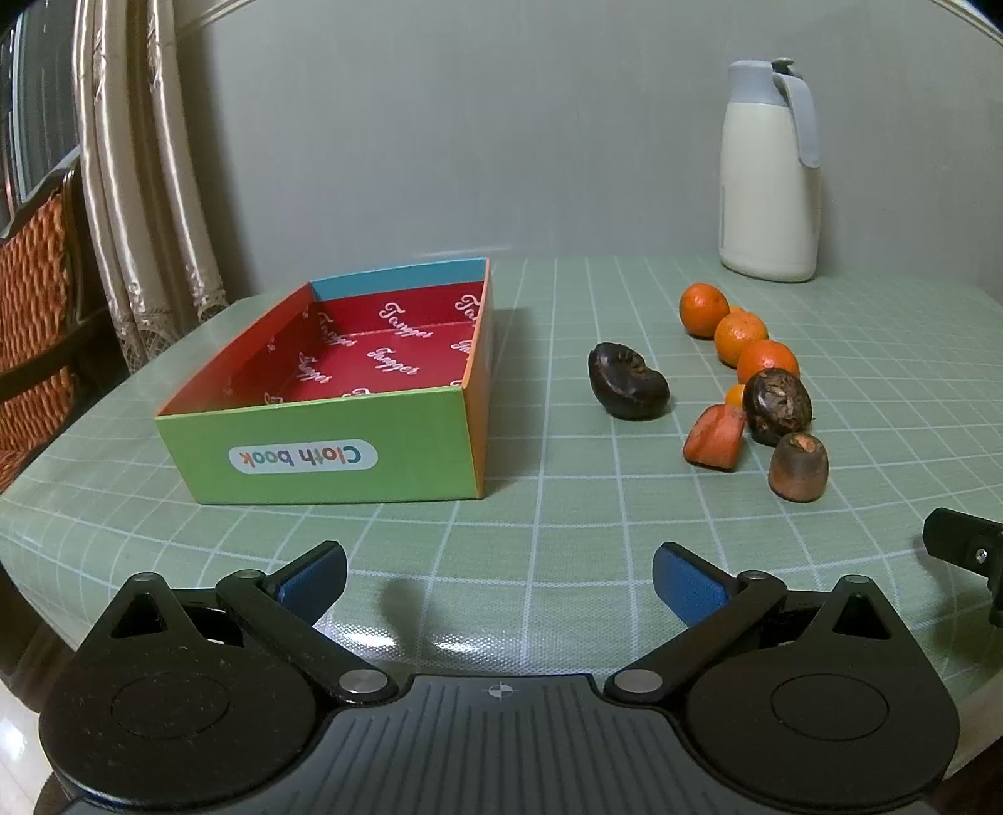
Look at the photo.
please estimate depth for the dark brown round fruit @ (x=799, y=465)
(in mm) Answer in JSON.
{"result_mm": 183}
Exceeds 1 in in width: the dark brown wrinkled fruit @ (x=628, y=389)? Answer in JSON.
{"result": true}
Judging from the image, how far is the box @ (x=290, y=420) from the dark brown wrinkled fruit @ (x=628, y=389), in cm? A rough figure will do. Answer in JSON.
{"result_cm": 18}
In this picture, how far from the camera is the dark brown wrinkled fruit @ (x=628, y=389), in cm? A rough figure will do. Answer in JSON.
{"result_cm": 25}
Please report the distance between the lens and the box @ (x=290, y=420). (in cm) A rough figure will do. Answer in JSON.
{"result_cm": 19}
